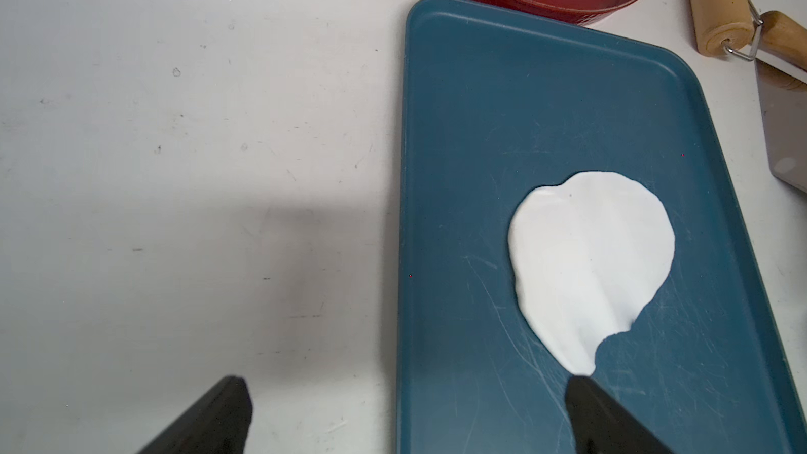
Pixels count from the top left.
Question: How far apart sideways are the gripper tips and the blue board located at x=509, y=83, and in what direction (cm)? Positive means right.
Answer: 7.5

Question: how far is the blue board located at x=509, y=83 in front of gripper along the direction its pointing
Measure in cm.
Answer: 20.4

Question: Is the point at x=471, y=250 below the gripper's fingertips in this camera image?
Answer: no

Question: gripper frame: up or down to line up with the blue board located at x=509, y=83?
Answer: up

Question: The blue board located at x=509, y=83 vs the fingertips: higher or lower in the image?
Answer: higher

